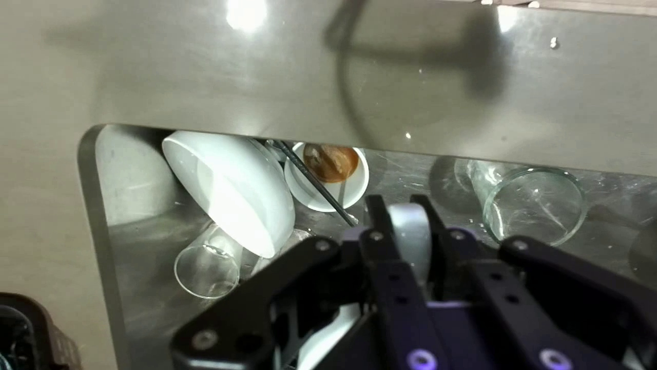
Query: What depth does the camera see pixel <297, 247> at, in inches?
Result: 4.8 inches
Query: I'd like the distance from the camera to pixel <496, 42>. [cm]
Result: 22.5 centimetres
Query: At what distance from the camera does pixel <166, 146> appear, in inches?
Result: 15.2 inches
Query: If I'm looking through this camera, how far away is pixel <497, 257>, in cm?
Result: 12.0 centimetres
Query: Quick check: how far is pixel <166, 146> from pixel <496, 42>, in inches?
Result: 12.4 inches
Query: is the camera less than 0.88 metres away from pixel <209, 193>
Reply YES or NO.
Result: YES
